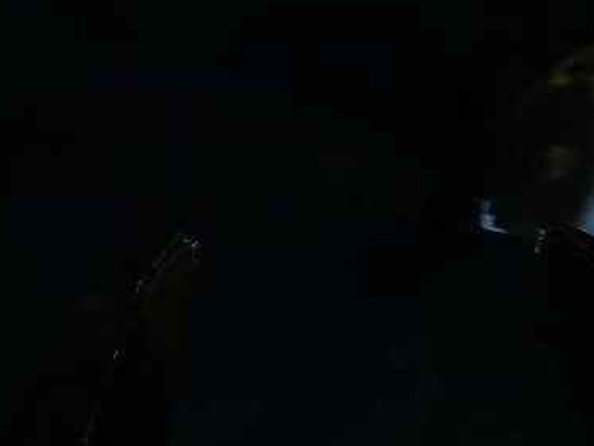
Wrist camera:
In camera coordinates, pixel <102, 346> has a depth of 8 centimeters.
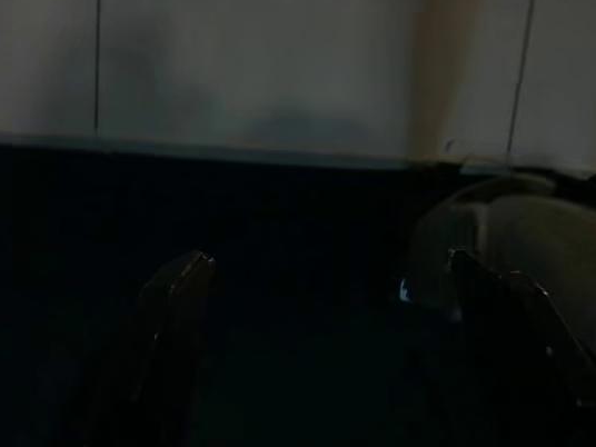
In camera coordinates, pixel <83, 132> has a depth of 57 centimeters.
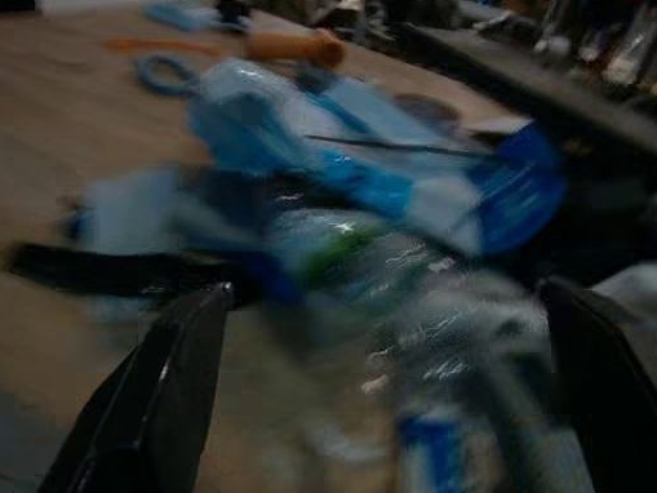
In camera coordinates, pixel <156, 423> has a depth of 7 centimeters.
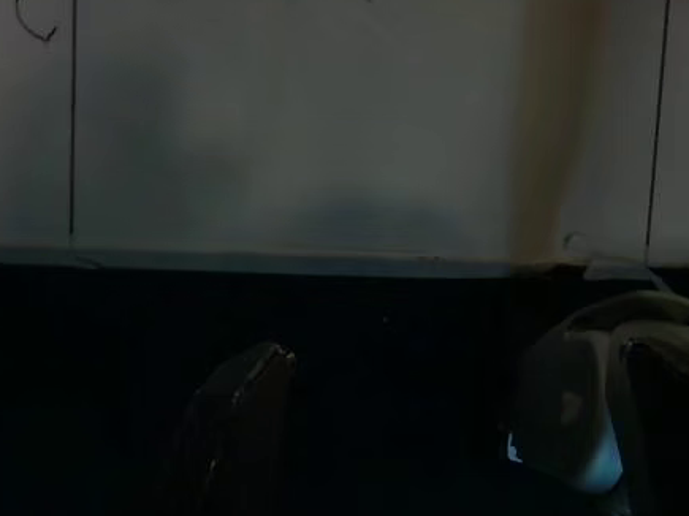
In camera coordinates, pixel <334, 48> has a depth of 59 centimeters.
